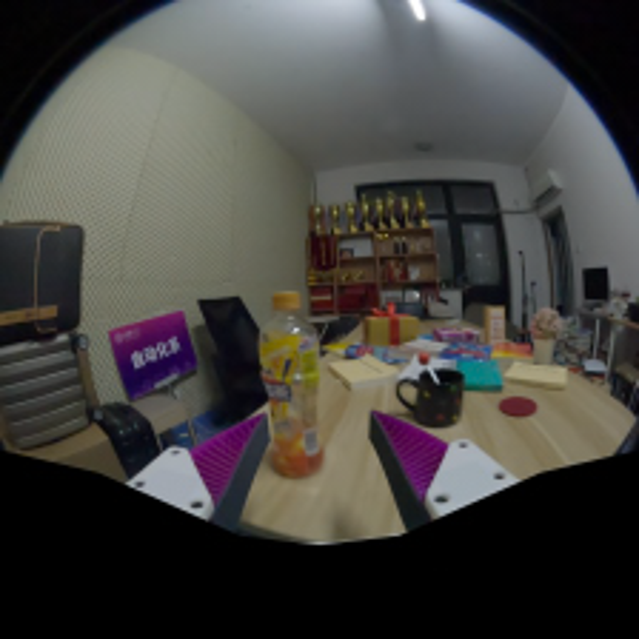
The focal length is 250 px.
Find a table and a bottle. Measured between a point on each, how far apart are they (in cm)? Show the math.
Table: pixel (343, 492), depth ≈ 23.1 cm
Bottle: pixel (292, 386), depth ≈ 25.0 cm
Difference across the image ≈ 13.8 cm
Depth difference = 25.0 - 23.1 = 1.9 cm
Distance = sqrt(difference across the image^2 + depth difference^2) = sqrt(13.8^2 + 1.9^2) = 13.9 cm
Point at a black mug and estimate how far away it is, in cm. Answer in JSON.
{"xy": [432, 395], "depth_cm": 35.9}
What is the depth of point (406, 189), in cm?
325.0
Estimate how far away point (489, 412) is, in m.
0.358
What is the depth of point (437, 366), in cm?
62.1
